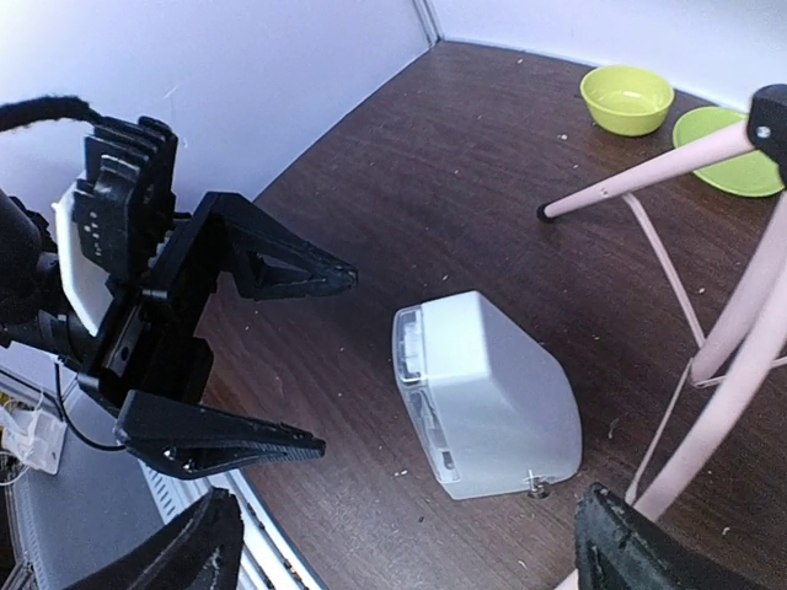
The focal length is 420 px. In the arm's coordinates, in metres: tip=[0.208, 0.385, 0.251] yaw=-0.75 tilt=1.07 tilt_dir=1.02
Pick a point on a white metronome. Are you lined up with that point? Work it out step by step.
White metronome: at (487, 396)
Where the gripper would land, going straight down: (515, 532)
Error right in the picture ≈ 0.014 m (measured parallel to the ground, though from here the point appears left of the landing spot)
Error up in the picture ≈ 0.049 m
Picture right, in the arm's axes = (cos(yaw), sin(yaw)) = (cos(-0.75), sin(-0.75)) = (0.732, -0.682)
Picture up, in the arm's axes = (-sin(yaw), cos(yaw)) = (0.682, 0.732)
Move = error right × picture right + error up × picture up = 0.014 × (0.732, -0.682) + 0.049 × (0.682, 0.732) = (0.044, 0.026) m
Target = tip + move = (0.208, 0.385) + (0.044, 0.026) = (0.252, 0.411) m
Length of the move = √(0.044² + 0.026²) = 0.051 m
Lined up (within 0.02 m)? 0.051 ≥ 0.02, so no
